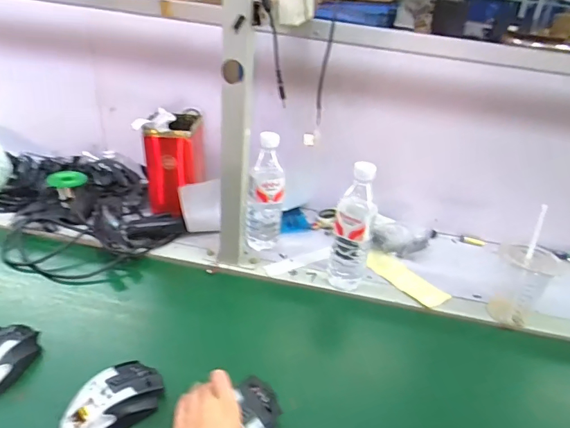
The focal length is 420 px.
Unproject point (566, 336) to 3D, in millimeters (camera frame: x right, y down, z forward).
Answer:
(476, 207, 695)

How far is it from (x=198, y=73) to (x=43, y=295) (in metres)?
0.526

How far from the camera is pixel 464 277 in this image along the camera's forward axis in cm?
79.8

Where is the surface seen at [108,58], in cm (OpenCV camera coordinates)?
(-38.5, -33.8, 94.8)

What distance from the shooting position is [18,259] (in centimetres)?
74.5

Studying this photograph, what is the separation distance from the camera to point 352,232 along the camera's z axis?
68.9 cm

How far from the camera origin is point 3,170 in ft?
3.011

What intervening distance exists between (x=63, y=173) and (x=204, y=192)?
339 millimetres

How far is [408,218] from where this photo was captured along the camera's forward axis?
3.550 ft

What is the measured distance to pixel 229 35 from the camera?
59.3cm

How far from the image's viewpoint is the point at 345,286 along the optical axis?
754 millimetres

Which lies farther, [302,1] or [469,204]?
[469,204]

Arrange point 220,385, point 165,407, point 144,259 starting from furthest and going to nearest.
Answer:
point 144,259, point 165,407, point 220,385

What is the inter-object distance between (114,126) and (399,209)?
0.734m

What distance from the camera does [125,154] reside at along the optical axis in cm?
105.3

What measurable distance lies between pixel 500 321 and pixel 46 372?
0.703 meters

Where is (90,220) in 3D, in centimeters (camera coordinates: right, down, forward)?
(-37.2, 1.3, 82.2)

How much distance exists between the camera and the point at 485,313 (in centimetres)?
71.7

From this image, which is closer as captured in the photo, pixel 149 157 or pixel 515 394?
pixel 515 394

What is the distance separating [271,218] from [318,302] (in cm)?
18.5

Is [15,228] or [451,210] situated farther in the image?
[451,210]

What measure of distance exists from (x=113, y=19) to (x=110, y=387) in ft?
2.457

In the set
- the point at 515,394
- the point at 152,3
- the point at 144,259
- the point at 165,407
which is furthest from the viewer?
the point at 152,3
